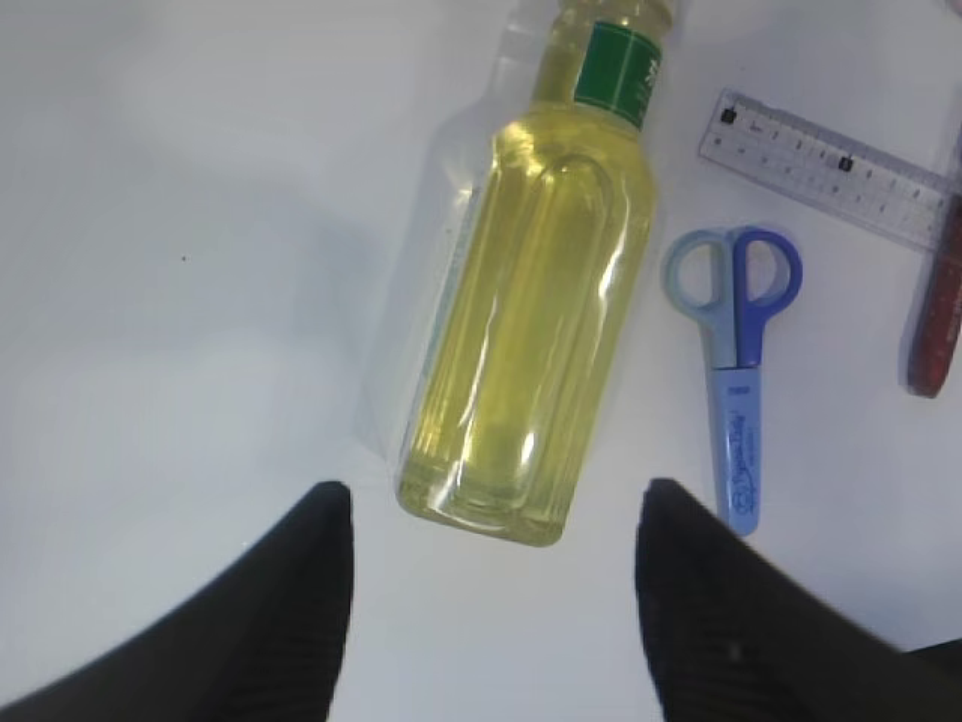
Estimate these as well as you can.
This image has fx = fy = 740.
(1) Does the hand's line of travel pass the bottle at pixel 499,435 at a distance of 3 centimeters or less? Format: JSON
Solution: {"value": false}
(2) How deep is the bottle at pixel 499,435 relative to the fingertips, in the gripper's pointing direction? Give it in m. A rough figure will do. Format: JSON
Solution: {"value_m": 0.11}
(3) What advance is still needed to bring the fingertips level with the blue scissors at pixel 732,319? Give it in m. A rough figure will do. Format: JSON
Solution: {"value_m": 0.18}
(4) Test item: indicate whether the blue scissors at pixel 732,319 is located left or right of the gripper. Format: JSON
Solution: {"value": "right"}
